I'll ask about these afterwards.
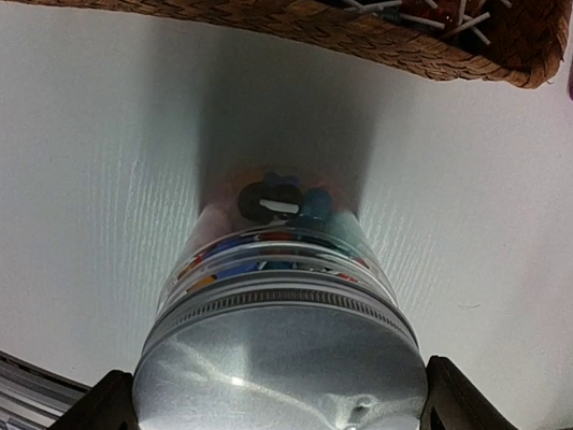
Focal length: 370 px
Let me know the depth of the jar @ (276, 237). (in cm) Measured from the camera, the jar @ (276, 237) is 11.4 cm away.
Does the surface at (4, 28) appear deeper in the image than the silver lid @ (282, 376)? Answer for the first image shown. Yes.
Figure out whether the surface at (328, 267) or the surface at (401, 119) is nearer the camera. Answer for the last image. The surface at (401, 119) and the surface at (328, 267) differ in depth, and the closer of them is the surface at (328, 267).
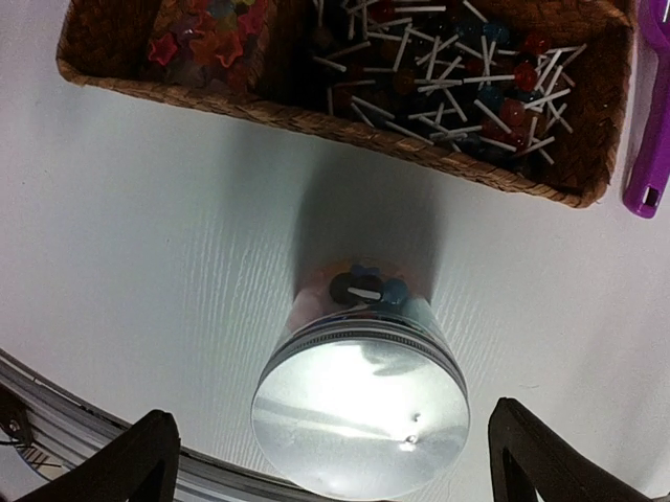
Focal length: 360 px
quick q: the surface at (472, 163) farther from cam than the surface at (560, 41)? No.
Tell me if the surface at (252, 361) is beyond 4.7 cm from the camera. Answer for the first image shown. Yes.
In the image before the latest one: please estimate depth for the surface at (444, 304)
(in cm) Along the camera's viewing axis, the surface at (444, 304) is 21.9 cm out.
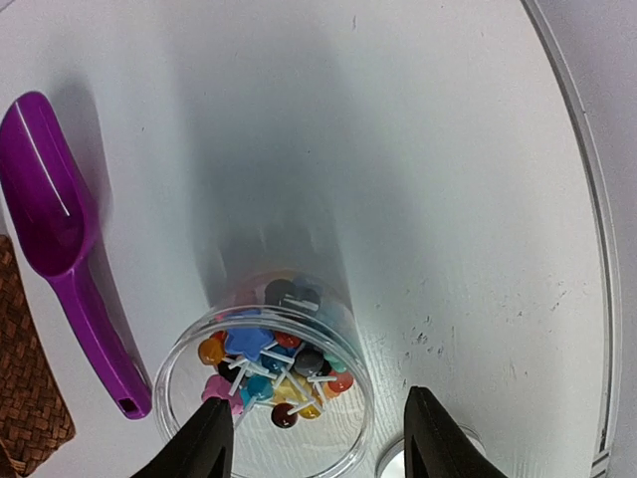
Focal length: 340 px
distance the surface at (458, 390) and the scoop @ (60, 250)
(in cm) The estimated distance from the scoop @ (60, 250) to the surface at (458, 390) is 28.1 cm.
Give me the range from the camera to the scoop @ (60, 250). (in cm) The z-distance from the camera to the scoop @ (60, 250) is 17.9 cm.
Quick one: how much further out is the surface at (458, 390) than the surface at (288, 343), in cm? Relative to the camera, the surface at (458, 390) is deeper than the surface at (288, 343) by 4.4 cm.
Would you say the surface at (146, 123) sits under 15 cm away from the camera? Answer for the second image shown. No.
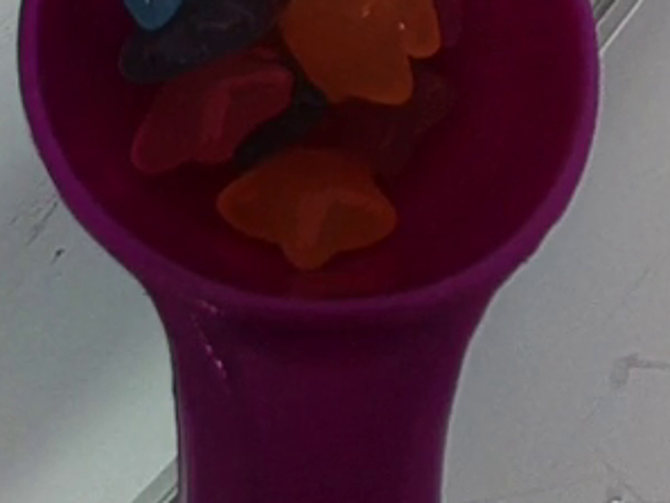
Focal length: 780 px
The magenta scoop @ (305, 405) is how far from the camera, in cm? Relative to the camera, the magenta scoop @ (305, 405) sits at a depth of 6.4 cm.
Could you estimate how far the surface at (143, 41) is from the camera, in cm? Measured from the camera, the surface at (143, 41) is 8.4 cm away.
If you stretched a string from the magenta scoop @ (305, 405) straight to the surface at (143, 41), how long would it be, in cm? The surface at (143, 41) lies at a distance from the magenta scoop @ (305, 405) of about 4.6 cm.
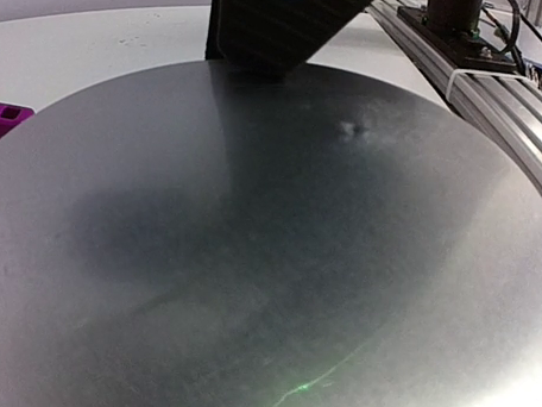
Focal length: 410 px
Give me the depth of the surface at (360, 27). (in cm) From the viewpoint of this photo, the surface at (360, 27) is 44.6 cm away.
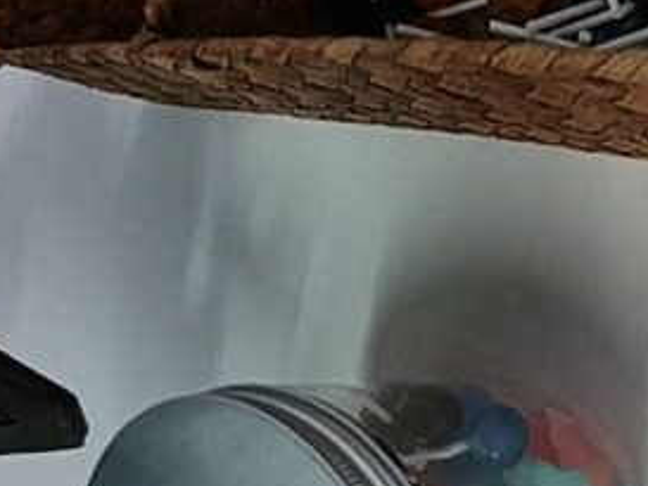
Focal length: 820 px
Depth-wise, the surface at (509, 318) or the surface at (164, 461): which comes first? The surface at (509, 318) and the surface at (164, 461) differ in depth, and the closer of them is the surface at (164, 461).
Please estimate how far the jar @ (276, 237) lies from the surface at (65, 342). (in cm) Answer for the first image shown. The estimated distance from the surface at (65, 342) to the jar @ (276, 237) is 21.6 cm.
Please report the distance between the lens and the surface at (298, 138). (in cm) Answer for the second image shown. Looking through the camera, the surface at (298, 138) is about 19.8 cm away.
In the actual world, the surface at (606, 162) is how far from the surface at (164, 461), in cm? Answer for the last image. From the surface at (606, 162) to the surface at (164, 461) it is 12.6 cm.
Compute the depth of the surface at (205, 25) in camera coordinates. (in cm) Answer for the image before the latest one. By my estimate, the surface at (205, 25) is 42.7 cm from the camera.
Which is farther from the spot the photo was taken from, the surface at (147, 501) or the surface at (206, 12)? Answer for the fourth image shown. Between the surface at (147, 501) and the surface at (206, 12), the greater distance from the camera belongs to the surface at (147, 501).
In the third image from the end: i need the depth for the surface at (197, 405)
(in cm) The depth of the surface at (197, 405) is 6.5 cm.
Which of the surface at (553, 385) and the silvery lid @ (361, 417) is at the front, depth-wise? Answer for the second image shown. Weighing the surface at (553, 385) against the silvery lid @ (361, 417) for camera distance, the nearer is the silvery lid @ (361, 417).
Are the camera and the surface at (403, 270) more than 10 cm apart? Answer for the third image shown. Yes.
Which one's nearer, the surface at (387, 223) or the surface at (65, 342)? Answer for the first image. Comparing the surface at (387, 223) and the surface at (65, 342), the smaller distance from the camera belongs to the surface at (387, 223).
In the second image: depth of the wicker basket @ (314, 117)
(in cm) The distance from the camera to the wicker basket @ (314, 117) comes out to 12.2 cm.
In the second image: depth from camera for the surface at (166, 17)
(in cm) The photo places the surface at (166, 17) at a depth of 18.1 cm.
